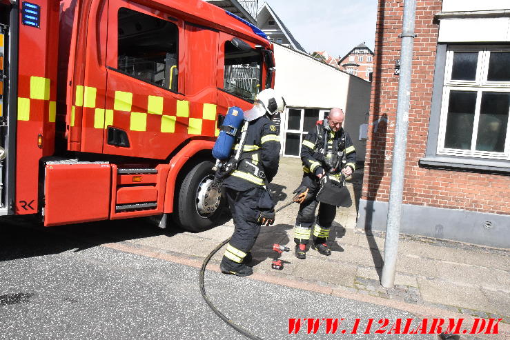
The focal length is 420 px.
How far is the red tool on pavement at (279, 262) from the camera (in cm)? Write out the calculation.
Edge pixels: (280, 244), (280, 270)
Actual size ≈ 26.9 cm
Size in pixels = 270 - 244 = 26 px
Distance from the camera = focal length · actual size / size in pixels = 420 · 26.9 / 26 = 434.5 cm
